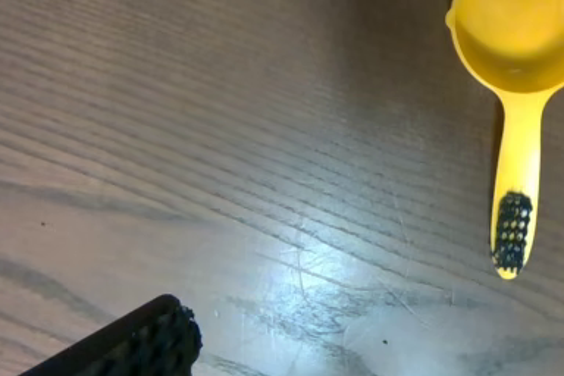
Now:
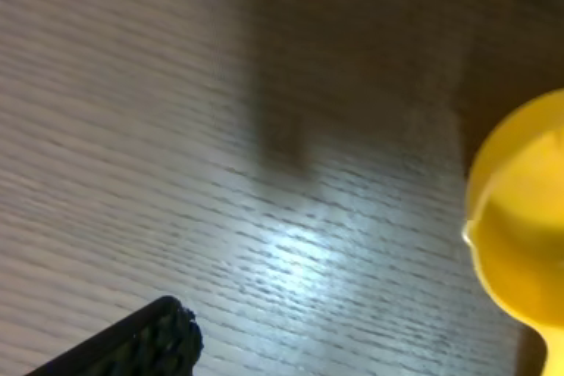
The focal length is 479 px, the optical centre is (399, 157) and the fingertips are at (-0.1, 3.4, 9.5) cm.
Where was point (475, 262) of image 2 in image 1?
[454, 39]
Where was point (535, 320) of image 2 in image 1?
[495, 86]
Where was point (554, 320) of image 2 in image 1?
[507, 88]
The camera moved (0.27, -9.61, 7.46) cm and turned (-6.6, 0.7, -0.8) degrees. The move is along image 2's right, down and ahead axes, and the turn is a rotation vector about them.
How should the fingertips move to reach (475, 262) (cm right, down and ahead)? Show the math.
Same point in image 1: (454, 39)
Lens distortion: small
Without the rotation = (454, 39) rotated by (6.6, -0.7, 0.8) degrees = (452, -21)
Parallax in y = -21 - 262 = -283 px
Pixels from centre = -21 - 157 = -178 px
Depth = (focal length * move down - pixels from centre * move ahead) / parallax = (479 * (-9.61) - (-178) * 7.46) / (-283) = (-4603.19 - (-1327.88)) / (-283) = -3275.31 / (-283) = 11.6 cm
Right of the camera = (x - centre x) * depth / focal length = (475 - 399) * 11.6 / 479 = 1.8 cm
Down from the camera = (y - centre y) * depth / focal length = (262 - 157) * 11.6 / 479 = 2.5 cm
Offset = (right, down, depth) - fingertips = (1.8, 2.5, 11.6) - (-0.1, 3.4, 9.5) = (1.9, -0.9, 2.1) cm
Would closing now pinch that exact spot? no
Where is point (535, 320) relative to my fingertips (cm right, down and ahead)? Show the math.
Same point in image 1: (495, 86)
Lens distortion: small
Without the rotation = (495, 86) rotated by (6.6, -0.7, 0.8) degrees = (493, 30)
Parallax in y = 30 - 320 = -290 px
Pixels from centre = 30 - 157 = -127 px
Depth = (focal length * move down - pixels from centre * move ahead) / parallax = (479 * (-9.61) - (-127) * 7.46) / (-290) = (-4603.19 - (-947.42)) / (-290) = -3655.77 / (-290) = 12.6 cm
Right of the camera = (x - centre x) * depth / focal length = (535 - 399) * 12.6 / 479 = 3.6 cm
Down from the camera = (y - centre y) * depth / focal length = (320 - 157) * 12.6 / 479 = 4.3 cm
Offset = (right, down, depth) - fingertips = (3.6, 4.3, 12.6) - (-0.1, 3.4, 9.5) = (3.7, 0.9, 3.1) cm
Would closing now pinch that exact spot? no
